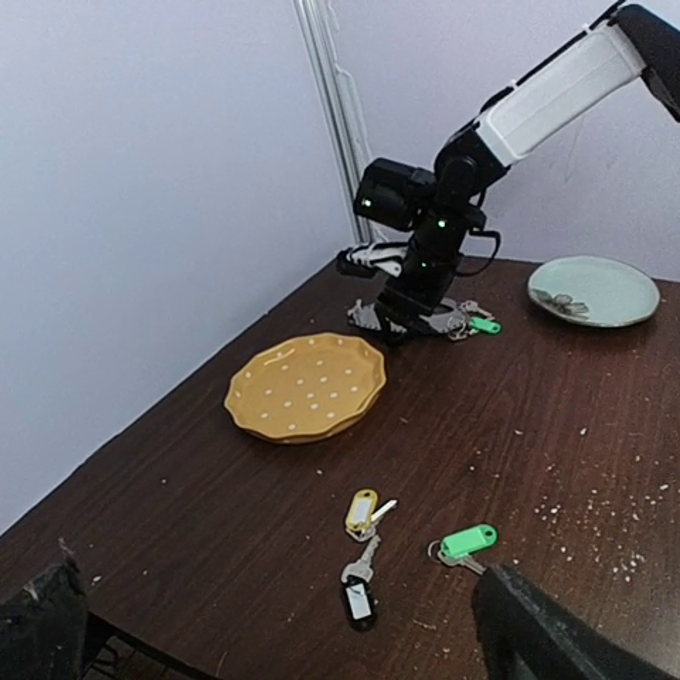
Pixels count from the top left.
If someone meant to list the silver key near (361, 567) and the green tag near (468, 541) from left to right but mistakenly went right to left, which would they name first, the silver key near (361, 567) or the green tag near (468, 541)?
The green tag.
If the frame were rotated by one half-turn, where would the silver key near (361, 567) sit relative to the green tag near (468, 541), left or right?
Right.
